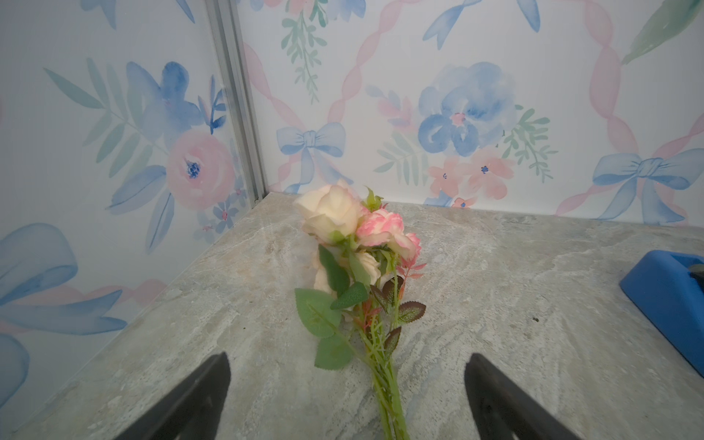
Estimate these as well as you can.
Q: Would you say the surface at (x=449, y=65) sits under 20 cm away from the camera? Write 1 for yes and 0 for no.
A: 0
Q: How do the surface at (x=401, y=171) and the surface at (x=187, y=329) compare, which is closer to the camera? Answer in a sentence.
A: Comparing the surface at (x=401, y=171) with the surface at (x=187, y=329), the nearer to the camera is the surface at (x=187, y=329).
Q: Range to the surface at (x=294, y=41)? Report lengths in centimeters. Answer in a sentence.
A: The surface at (x=294, y=41) lies at roughly 40.2 cm from the camera.
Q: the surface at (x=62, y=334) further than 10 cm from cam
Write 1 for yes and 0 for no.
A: 1
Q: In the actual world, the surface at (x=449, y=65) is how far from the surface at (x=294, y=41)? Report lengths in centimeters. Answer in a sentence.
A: The surface at (x=449, y=65) and the surface at (x=294, y=41) sit about 25.0 cm from each other.
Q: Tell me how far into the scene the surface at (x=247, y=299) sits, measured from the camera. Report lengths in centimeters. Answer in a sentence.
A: The distance between the lens and the surface at (x=247, y=299) is 28.1 cm.
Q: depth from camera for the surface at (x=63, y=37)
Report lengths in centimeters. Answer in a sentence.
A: The surface at (x=63, y=37) appears at a camera distance of 23.2 cm.
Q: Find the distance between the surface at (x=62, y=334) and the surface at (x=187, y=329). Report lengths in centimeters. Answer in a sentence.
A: The estimated distance from the surface at (x=187, y=329) to the surface at (x=62, y=334) is 12.2 cm.
